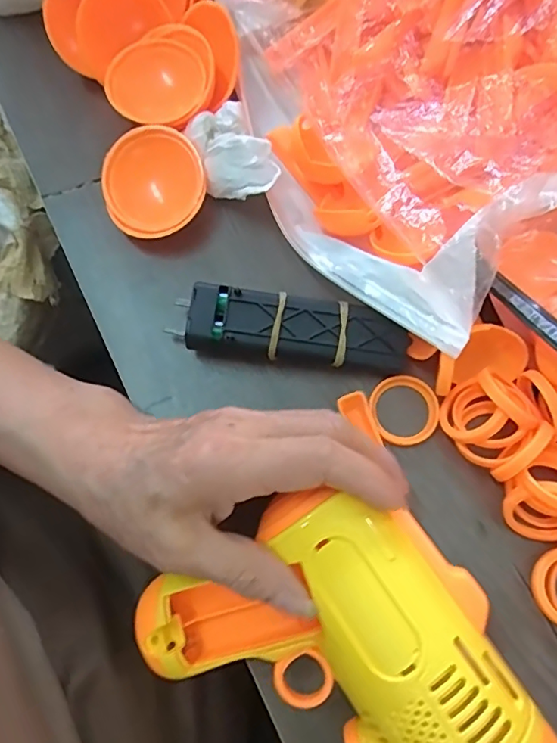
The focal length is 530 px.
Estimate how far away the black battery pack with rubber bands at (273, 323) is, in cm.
27.0
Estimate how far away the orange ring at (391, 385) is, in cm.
26.6
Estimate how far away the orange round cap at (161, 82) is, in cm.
29.3
